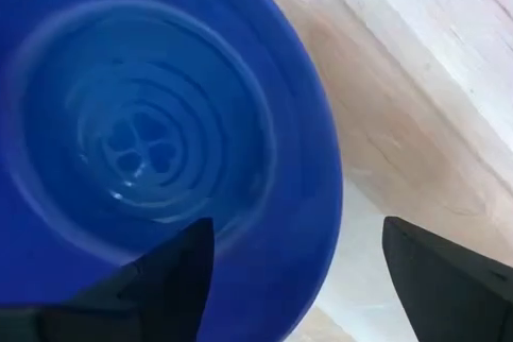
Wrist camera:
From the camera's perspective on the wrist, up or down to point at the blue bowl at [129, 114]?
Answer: Up.
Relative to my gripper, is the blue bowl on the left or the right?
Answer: Left.
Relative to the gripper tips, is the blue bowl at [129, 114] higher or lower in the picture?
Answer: Higher.
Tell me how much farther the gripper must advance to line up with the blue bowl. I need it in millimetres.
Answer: 18 mm.
